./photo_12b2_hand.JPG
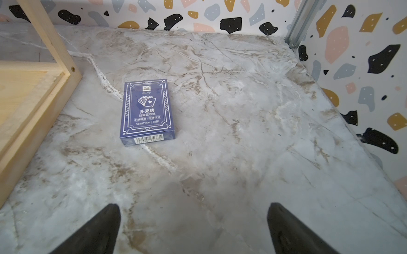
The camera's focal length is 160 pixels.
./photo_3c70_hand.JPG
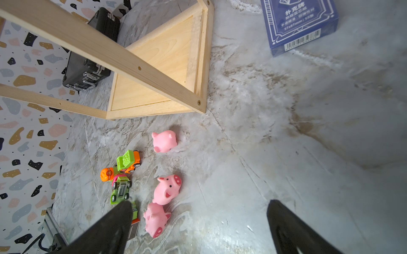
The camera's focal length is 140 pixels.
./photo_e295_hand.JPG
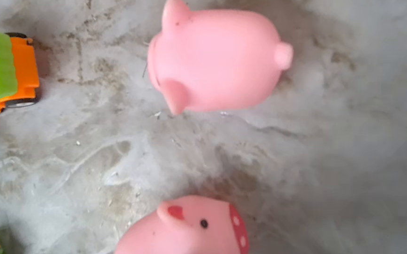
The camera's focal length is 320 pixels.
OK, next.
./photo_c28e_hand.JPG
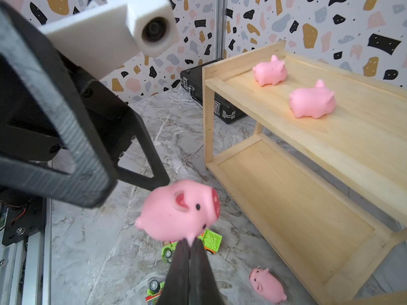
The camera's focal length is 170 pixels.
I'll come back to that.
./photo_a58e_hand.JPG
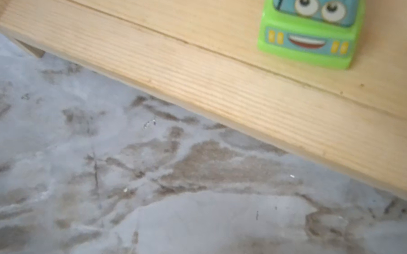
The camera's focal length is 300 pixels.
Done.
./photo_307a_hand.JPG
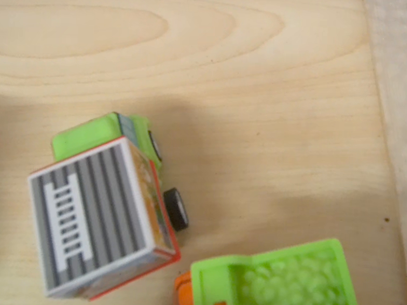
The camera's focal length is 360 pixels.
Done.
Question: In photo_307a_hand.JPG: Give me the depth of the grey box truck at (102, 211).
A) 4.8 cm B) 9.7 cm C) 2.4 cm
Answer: B

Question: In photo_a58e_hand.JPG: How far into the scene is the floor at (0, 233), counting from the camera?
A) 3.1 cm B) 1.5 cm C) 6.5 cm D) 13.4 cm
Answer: D

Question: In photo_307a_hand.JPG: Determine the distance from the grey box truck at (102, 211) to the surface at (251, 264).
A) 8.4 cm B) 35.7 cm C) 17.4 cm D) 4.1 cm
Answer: D

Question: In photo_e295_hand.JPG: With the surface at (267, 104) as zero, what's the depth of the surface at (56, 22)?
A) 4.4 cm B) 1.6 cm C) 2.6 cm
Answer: C

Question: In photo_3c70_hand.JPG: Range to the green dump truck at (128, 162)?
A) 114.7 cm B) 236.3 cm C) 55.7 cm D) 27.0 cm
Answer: D

